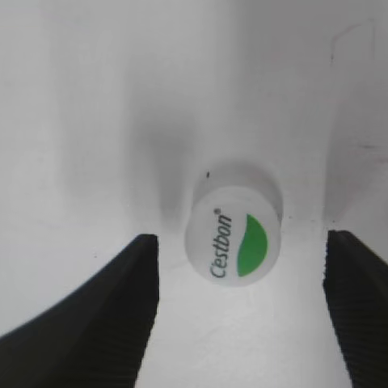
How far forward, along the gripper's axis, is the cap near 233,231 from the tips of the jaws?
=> 0.7 centimetres
